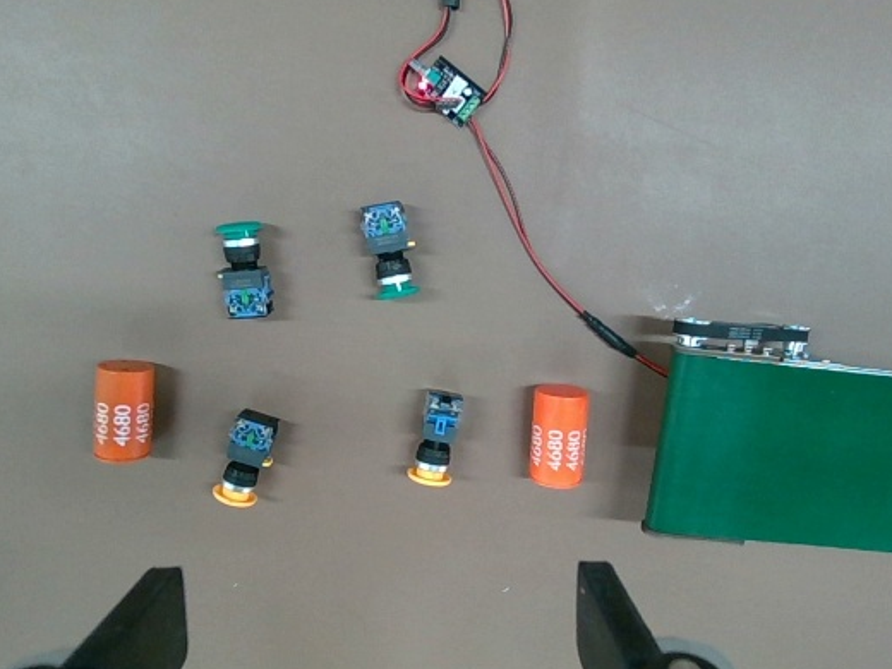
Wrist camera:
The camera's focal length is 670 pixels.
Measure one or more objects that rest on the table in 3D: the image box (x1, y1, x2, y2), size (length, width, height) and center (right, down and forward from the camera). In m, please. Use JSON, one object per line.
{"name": "orange cylinder", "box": [94, 360, 154, 463], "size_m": [0.082, 0.042, 0.042], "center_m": [-0.268, 0.062, 0.561]}
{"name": "orange cylinder", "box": [528, 384, 590, 489], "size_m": [0.081, 0.045, 0.044], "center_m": [0.095, 0.085, 0.578]}

